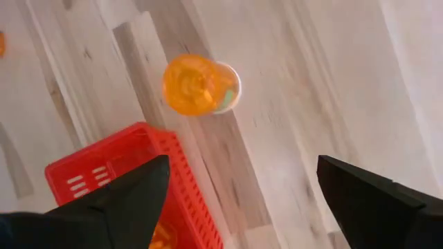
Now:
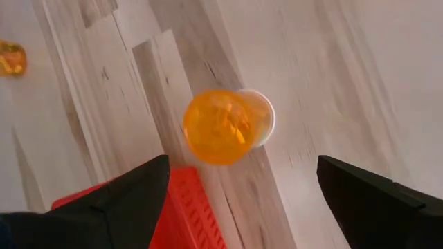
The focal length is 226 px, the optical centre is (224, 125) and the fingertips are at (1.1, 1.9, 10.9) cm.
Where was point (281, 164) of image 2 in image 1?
[248, 126]
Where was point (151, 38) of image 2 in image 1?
[130, 19]
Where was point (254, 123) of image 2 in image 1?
[224, 90]
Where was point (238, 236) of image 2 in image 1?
[213, 188]
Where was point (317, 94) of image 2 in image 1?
[275, 65]
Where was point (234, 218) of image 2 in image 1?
[210, 173]
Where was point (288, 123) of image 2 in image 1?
[252, 90]
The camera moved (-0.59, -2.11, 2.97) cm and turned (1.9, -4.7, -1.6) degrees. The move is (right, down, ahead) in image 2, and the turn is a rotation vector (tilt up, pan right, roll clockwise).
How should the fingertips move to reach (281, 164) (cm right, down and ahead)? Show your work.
Same point in image 1: (248, 126)
Lens distortion: small
Without the rotation = (248, 126) rotated by (-1.9, 4.7, 1.6) degrees = (267, 134)
Disparity in y = 134 - 164 = -30 px
Pixels from centre = 134 - 125 = 9 px
Depth = (focal length * move down - pixels from centre * move ahead) / disparity = (226 * (-2.11) - 9 * 2.97) / (-30) = (-476.86 - 26.73) / (-30) = -503.59 / (-30) = 16.8 cm
Right of the camera = (x - centre x) * depth / focal length = (281 - 224) * 16.8 / 226 = 4.2 cm
Down from the camera = (y - centre y) * depth / focal length = (164 - 125) * 16.8 / 226 = 2.9 cm
Offset = (right, down, depth) - fingertips = (4.2, 2.9, 16.8) - (1.1, 1.9, 10.9) = (3.1, 1.0, 5.9) cm
If I closed now, would that point be between the fingertips? no
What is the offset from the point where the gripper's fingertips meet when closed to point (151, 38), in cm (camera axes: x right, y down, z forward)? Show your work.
Same point in image 1: (130, 19)
Lens distortion: small
Without the rotation = (130, 19) rotated by (-1.9, 4.7, 1.6) degrees = (155, 29)
Disparity in y = 29 - 38 = -9 px, too small to triangulate
Depth by eye: about 19.6 cm
Right of the camera = (x - centre x) * depth / focal length = (151 - 224) * 19.6 / 226 = -6.3 cm
Down from the camera = (y - centre y) * depth / focal length = (38 - 125) * 19.6 / 226 = -7.5 cm
Offset = (right, down, depth) - fingertips = (-6.3, -7.5, 19.6) - (1.1, 1.9, 10.9) = (-7.4, -9.4, 8.7) cm
If I closed now, would that point be between the fingertips? no
